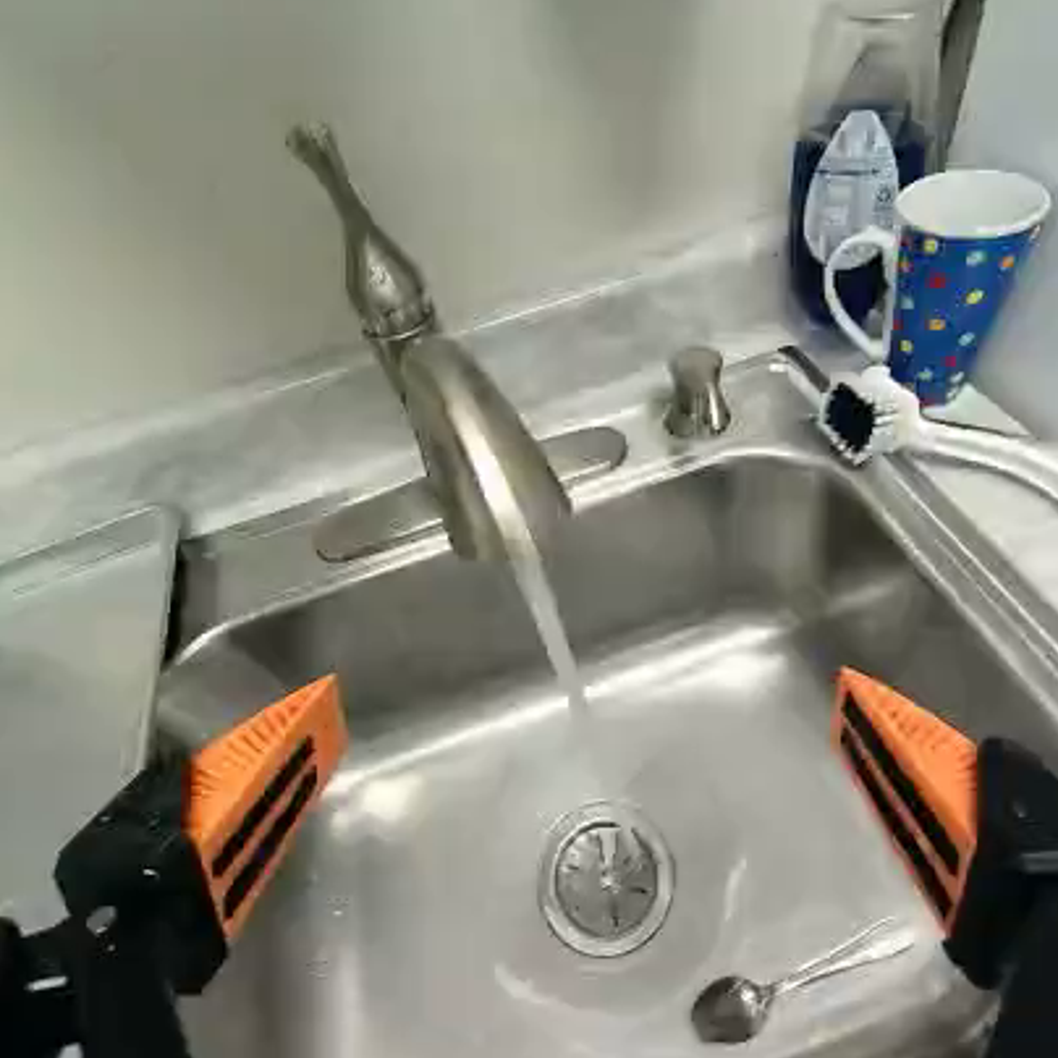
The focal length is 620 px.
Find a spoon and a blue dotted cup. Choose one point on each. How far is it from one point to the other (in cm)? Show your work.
Spoon: pixel (737, 1006), depth: about 44.1 cm
Blue dotted cup: pixel (959, 294), depth: about 40.2 cm
Gap in the image plane: about 50.9 cm
Depth gap = 44.1 - 40.2 = 3.9 cm
Straight-line distance = sqrt(gap in the image plane^2 + depth gap^2) = sqrt(50.9^2 + 3.9^2) = 51.0 cm
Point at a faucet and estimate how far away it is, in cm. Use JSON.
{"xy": [477, 451], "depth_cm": 24.2}
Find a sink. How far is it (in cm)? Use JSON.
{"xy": [425, 991], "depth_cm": 47.7}
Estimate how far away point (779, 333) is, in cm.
56.1
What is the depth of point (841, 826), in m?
0.495
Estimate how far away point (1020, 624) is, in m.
0.365
